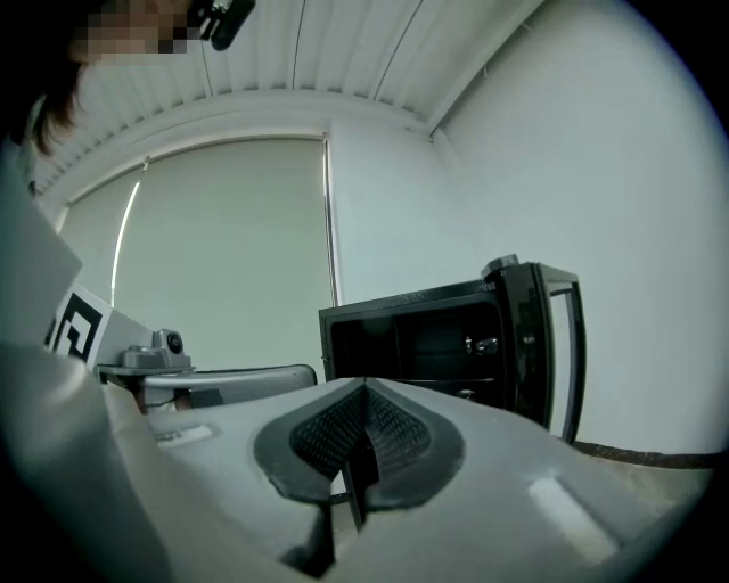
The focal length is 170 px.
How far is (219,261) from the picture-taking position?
0.815 metres

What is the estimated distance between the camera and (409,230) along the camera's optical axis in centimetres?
95.8

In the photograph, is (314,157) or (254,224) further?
(314,157)

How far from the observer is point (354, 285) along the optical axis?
0.803 meters

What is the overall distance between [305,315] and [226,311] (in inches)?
17.81

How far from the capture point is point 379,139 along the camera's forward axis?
106.7 cm

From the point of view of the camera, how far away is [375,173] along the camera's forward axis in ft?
3.197

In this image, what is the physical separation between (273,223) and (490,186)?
1.463m

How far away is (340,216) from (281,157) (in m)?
0.811

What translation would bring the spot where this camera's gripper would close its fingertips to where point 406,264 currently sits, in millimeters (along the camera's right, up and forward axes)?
(225, 199, 798)

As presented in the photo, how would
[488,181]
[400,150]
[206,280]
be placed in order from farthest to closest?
[400,150] > [488,181] > [206,280]

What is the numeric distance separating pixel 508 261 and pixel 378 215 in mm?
847

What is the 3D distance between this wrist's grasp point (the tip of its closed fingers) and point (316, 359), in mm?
887

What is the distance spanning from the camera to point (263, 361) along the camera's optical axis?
811mm

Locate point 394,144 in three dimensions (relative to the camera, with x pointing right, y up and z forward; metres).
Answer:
(0.232, 1.171, 1.108)

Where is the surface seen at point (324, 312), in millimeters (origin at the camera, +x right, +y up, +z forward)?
(-92, -46, 377)

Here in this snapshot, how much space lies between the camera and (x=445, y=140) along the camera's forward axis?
3.867ft

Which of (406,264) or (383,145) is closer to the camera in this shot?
(406,264)

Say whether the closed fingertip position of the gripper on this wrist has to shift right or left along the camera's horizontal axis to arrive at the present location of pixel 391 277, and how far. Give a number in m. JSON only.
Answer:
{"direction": "right", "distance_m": 0.138}

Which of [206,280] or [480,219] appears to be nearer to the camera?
[206,280]

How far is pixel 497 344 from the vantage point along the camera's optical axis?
0.705ft

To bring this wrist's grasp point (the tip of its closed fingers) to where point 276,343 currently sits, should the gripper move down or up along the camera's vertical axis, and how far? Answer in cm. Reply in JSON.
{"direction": "down", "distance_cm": 22.4}

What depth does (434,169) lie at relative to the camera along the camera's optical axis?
1181 millimetres

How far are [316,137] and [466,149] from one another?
1.234 m

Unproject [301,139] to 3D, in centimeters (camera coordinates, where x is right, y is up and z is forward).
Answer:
(-52.9, 126.2, 110.1)

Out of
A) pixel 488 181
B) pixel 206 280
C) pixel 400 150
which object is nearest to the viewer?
pixel 206 280

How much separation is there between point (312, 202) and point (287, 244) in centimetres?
34.6
